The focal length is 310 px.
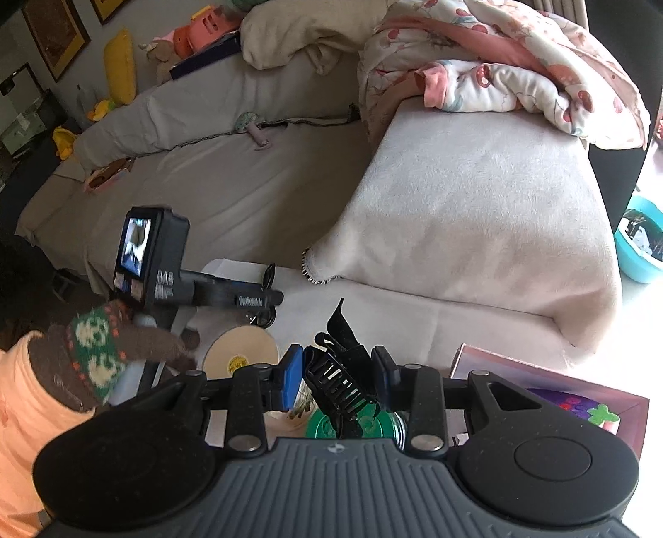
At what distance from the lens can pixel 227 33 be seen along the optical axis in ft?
2.269

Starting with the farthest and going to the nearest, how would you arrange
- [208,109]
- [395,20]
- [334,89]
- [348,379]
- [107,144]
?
1. [107,144]
2. [208,109]
3. [334,89]
4. [395,20]
5. [348,379]

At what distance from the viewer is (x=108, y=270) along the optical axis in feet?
2.480

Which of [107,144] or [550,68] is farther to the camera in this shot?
[107,144]

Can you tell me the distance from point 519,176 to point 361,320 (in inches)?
8.63

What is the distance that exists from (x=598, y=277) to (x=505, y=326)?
11.6cm

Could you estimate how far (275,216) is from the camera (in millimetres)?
583

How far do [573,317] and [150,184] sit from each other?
1.167 m

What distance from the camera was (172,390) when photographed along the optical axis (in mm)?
75

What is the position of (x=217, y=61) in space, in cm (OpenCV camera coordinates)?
(-37.4, -69.2, 75.6)

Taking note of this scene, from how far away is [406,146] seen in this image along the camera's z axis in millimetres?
285

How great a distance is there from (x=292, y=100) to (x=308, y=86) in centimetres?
7.4

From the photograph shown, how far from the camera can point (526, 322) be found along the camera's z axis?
27.5cm

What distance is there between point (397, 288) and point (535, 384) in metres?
0.177

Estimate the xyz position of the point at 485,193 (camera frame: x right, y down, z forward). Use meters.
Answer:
(0.123, -0.068, 0.225)

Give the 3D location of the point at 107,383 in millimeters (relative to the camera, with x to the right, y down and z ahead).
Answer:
(-193, 90, 199)

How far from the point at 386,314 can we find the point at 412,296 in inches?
1.34

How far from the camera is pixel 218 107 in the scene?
89.4 centimetres

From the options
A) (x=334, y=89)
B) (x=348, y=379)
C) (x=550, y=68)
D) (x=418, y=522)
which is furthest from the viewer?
(x=334, y=89)

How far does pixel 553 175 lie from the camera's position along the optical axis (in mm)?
215

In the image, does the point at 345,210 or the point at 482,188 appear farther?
the point at 345,210

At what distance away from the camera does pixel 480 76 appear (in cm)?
26.3

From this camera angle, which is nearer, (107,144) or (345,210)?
(345,210)
